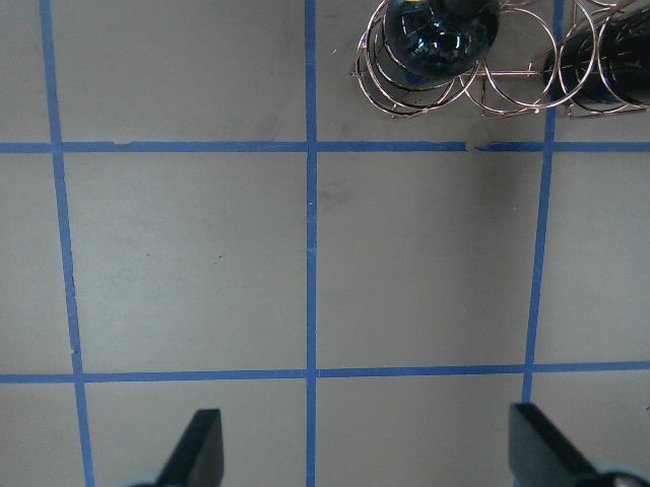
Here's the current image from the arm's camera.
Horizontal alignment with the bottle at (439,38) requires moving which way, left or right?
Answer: The answer is right.
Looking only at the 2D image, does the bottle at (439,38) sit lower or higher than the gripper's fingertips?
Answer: The bottle at (439,38) is higher in the 2D image.
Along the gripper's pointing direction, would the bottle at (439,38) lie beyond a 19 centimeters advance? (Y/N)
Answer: N
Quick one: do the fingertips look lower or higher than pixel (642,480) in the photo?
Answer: The fingertips are higher in the photo.
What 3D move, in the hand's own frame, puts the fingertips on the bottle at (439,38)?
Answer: Go 5.4 centimeters right, 16.9 centimeters up and 13.4 centimeters forward.
